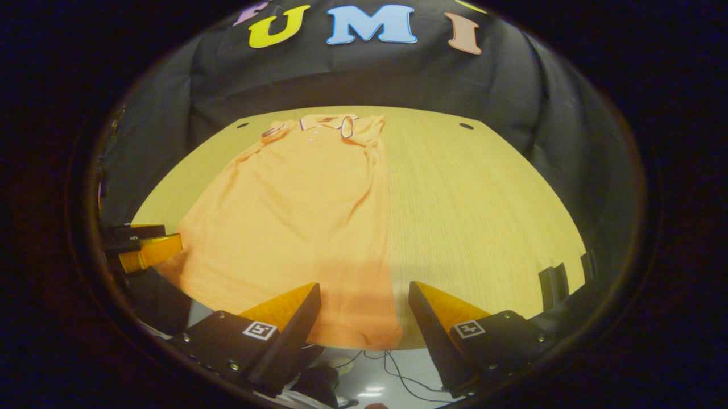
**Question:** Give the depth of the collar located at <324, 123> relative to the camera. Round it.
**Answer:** 44 cm

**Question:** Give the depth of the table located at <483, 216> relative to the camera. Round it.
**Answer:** 22 cm

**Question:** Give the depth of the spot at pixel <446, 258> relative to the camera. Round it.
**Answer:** 18 cm

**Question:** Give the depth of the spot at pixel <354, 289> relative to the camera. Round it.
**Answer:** 16 cm

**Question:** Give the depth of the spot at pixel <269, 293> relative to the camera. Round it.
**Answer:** 15 cm

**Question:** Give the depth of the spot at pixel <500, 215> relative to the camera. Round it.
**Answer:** 22 cm

